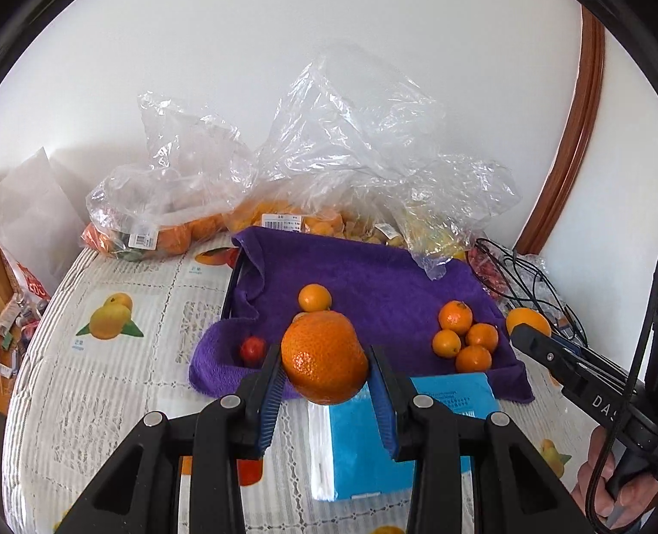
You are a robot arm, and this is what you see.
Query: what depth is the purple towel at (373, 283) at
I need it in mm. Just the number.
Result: 350
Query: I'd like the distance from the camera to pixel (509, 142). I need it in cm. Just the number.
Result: 43.6
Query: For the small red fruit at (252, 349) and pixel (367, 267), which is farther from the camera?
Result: pixel (367, 267)
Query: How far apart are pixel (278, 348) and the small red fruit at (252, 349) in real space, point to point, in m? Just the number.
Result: 0.110
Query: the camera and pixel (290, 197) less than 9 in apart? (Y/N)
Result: N.
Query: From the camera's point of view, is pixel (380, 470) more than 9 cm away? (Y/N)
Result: Y.
